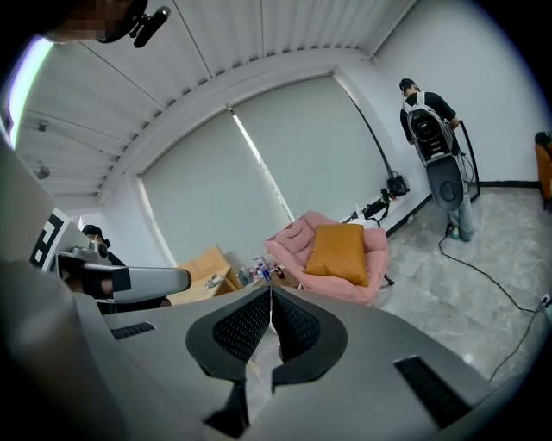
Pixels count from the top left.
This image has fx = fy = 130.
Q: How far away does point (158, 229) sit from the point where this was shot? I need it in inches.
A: Roughly 58.2 in.
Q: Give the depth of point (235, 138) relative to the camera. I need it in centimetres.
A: Roughly 141.8 cm.
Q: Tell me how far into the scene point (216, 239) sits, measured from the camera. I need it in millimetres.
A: Roughly 1557 mm.
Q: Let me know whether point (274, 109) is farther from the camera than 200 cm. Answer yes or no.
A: No.
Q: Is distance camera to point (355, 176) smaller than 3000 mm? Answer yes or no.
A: Yes.
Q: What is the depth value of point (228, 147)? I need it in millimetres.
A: Roughly 1429 mm.
